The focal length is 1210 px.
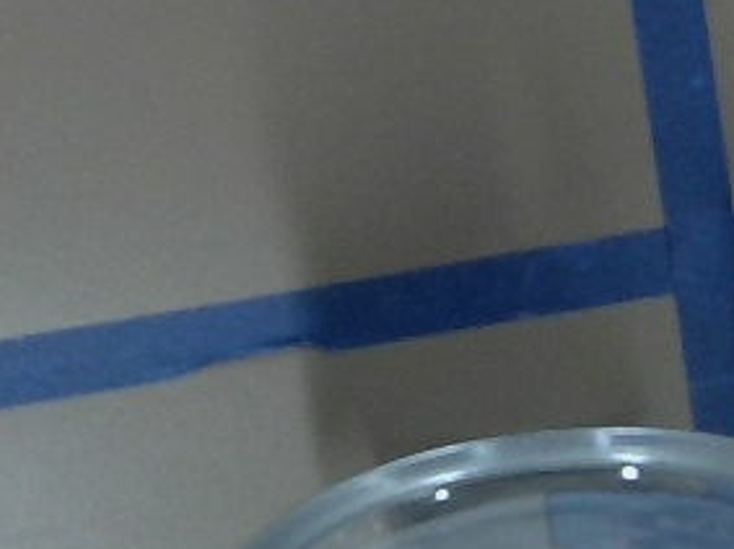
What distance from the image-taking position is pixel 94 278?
17.4cm

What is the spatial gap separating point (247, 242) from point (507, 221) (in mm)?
37

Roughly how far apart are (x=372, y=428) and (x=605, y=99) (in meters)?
0.058

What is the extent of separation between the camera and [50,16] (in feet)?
0.544

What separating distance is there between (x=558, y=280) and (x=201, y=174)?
5.3 cm

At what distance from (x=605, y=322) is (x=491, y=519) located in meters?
0.032

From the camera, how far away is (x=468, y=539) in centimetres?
17.2

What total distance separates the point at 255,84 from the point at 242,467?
0.183 feet

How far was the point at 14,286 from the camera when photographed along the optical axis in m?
0.174

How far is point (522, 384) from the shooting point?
17.5 centimetres

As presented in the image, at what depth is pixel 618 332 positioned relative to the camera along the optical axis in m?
0.173

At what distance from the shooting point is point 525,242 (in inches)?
6.72

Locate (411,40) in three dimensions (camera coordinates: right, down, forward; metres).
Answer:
(0.006, -0.032, 0.165)

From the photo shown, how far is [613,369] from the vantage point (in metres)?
0.174

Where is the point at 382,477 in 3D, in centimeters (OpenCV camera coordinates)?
(0.2, 2.9, 17.5)

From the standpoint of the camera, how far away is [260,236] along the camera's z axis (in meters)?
0.172

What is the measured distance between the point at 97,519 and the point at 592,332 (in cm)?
7.7

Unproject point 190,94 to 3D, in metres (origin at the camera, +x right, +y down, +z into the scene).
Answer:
(-0.024, -0.025, 0.167)
